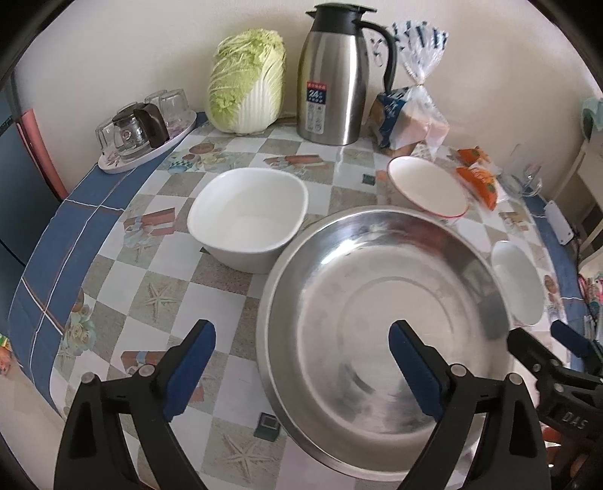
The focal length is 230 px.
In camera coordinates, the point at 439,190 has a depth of 11 inches.
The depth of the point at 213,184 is 9 inches.
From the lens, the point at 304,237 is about 7 inches away.
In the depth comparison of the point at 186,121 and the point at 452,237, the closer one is the point at 452,237.
